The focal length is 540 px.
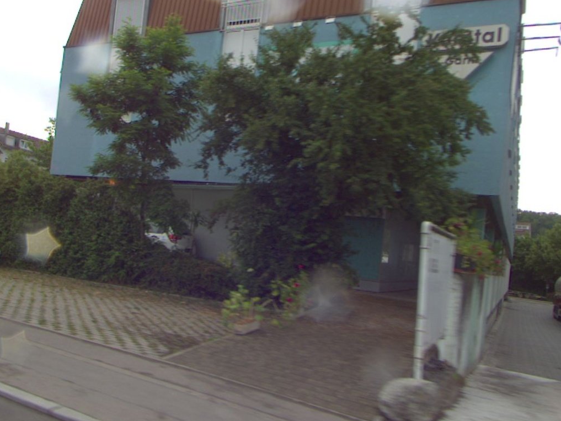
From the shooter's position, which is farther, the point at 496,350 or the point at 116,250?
the point at 496,350

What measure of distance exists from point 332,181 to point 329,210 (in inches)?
93.9

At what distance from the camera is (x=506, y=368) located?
46.9 feet

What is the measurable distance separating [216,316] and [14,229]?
916 cm

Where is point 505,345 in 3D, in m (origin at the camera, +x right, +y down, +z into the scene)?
(8.43, 4.94, 21.87)

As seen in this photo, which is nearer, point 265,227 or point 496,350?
point 265,227

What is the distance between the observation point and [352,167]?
33.8 ft

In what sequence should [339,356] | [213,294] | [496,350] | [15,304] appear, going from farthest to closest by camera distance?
[496,350], [213,294], [15,304], [339,356]

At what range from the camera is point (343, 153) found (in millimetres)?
10146

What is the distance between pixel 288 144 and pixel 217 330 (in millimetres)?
4514

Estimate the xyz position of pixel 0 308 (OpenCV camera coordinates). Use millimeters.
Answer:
(-4370, 1468, 7942)

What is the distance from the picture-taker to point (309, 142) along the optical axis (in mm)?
9848

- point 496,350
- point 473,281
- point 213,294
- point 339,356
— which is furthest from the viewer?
point 496,350

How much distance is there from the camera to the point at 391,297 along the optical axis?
15.9 metres

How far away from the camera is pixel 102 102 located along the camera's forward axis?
13867mm

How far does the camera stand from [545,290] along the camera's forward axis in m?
79.1

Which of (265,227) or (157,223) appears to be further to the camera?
(157,223)

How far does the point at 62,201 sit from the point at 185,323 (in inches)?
346

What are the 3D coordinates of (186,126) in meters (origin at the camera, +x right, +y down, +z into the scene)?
(-2.69, -2.31, 15.44)

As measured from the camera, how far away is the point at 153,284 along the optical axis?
14.3m

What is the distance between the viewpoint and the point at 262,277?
13.0 m

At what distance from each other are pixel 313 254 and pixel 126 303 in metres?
4.32

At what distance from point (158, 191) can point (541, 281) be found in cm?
7586
